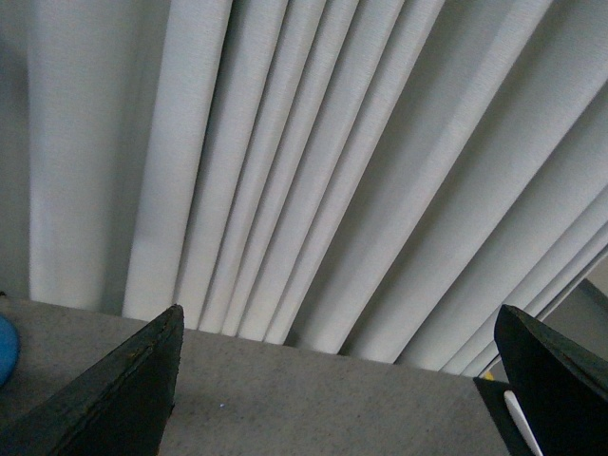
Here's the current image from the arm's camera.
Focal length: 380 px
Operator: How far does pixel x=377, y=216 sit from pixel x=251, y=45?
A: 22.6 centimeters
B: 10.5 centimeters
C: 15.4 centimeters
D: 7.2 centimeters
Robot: A
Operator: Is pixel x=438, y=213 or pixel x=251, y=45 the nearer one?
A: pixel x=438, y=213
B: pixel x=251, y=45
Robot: B
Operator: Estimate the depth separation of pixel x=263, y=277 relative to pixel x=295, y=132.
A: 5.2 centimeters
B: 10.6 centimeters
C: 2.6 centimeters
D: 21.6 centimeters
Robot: B
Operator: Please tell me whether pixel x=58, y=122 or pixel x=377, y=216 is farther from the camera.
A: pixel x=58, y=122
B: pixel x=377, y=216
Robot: B
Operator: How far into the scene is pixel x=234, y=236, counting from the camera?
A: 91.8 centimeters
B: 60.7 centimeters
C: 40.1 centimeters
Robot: C
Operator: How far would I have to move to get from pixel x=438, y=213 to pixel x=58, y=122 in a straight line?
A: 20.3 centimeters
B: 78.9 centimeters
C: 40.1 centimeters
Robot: C
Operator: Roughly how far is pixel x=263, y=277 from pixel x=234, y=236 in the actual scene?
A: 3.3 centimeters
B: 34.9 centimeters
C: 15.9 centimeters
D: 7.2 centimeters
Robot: D
